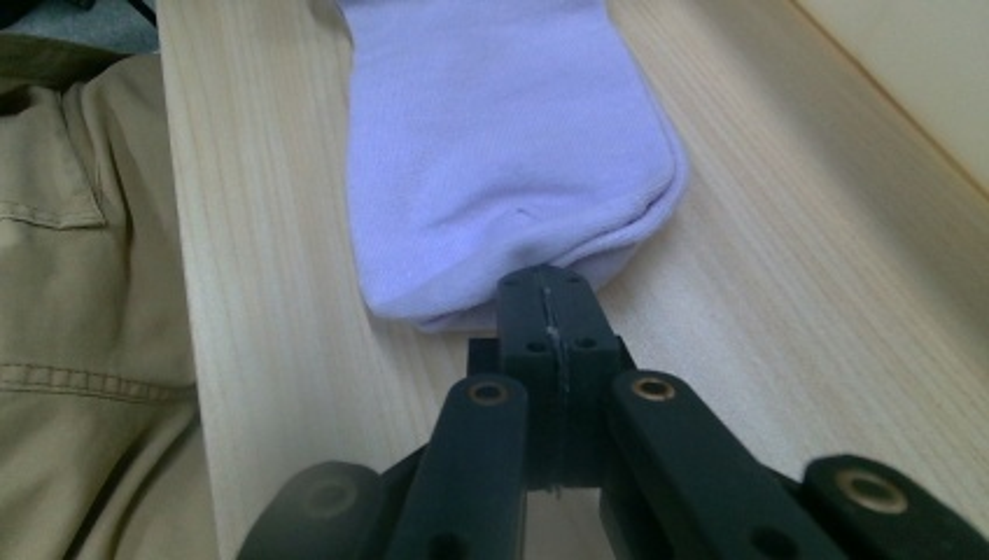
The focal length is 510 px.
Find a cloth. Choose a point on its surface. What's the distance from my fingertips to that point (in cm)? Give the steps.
Where the fingertips would meet: at (533, 309), depth ≈ 11.2 cm
Cloth: at (516, 159), depth ≈ 12.4 cm
Ahead = object depth - fingertip depth = 12.4 - 11.2 = 1.2 cm
Right of the fingertips ≈ -0.3 cm
Down from the fingertips ≈ -3.6 cm
Total distance = √(ahead² + right² + down²) = √(1.2² + (-0.3)² + (-3.6)²) = 3.8 cm
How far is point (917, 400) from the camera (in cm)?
10.4
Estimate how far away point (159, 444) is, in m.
0.227
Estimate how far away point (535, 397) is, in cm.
6.5
